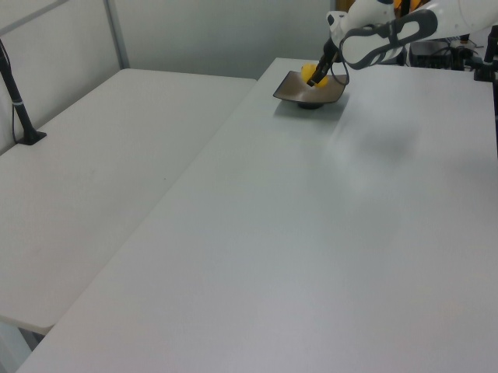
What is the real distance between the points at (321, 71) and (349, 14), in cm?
18.4
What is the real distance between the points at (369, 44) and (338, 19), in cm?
21.5
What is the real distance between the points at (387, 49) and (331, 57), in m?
0.267
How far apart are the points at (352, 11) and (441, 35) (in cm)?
27.3
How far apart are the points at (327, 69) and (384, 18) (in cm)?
25.6
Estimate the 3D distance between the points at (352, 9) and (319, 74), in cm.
21.5
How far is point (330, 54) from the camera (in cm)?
137.8
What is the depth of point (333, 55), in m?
1.376
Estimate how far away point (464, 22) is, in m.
1.032
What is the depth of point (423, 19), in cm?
105.9
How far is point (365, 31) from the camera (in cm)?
116.9
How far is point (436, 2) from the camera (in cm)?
105.5
